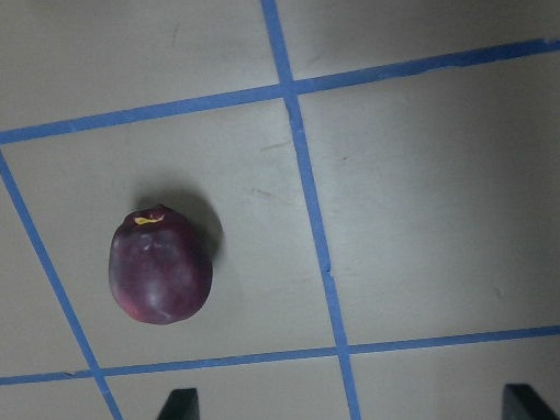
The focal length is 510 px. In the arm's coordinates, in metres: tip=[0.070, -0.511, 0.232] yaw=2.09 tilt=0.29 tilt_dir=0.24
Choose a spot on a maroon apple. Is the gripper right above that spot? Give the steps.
Maroon apple: at (159, 268)
Spot straight below the gripper: (351, 166)
Offset right in the image ~ -0.136 m
Offset up in the image ~ -0.059 m
Image right, in the arm's axes = (cos(yaw), sin(yaw)) = (cos(2.09), sin(2.09)) = (-0.496, 0.868)
Image up, in the arm's axes = (-sin(yaw), cos(yaw)) = (-0.868, -0.496)
Move = offset right * image right + offset up * image up = -0.136 * (-0.496, 0.868) + (-0.059) * (-0.868, -0.496) = (0.119, -0.089) m
Target = tip + move = (0.070, -0.511) + (0.119, -0.089) = (0.189, -0.600) m
Length of the move = sqrt(0.119**2 + (-0.089)**2) = 0.149 m
Lined up (within 0.02 m)? 0.149 >= 0.02, so no
